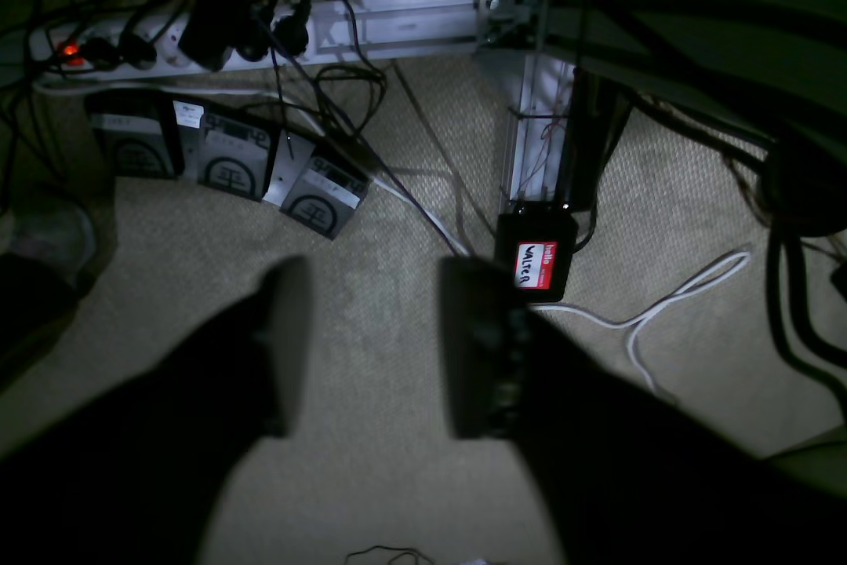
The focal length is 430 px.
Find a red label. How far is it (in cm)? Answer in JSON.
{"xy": [534, 263], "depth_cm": 56.4}
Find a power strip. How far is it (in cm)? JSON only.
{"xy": [171, 49], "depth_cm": 43.4}
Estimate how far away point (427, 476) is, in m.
0.952
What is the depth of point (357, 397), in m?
0.825
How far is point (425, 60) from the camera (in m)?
0.512
